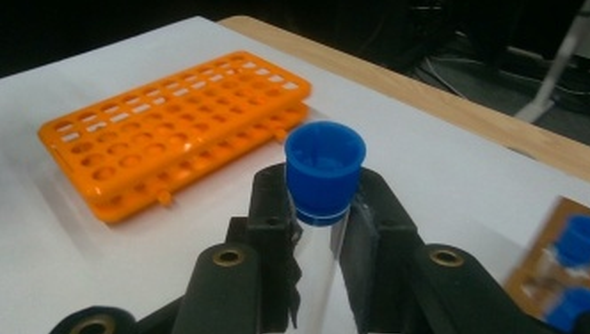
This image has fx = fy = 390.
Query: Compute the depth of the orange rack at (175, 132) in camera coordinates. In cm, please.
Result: 33.8
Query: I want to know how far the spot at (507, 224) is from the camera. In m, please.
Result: 0.325
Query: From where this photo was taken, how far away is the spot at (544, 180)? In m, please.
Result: 0.367
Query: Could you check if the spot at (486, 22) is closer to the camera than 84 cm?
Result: no
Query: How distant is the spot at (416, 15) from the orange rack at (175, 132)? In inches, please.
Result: 66.4
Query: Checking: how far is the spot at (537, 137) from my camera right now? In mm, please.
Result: 454
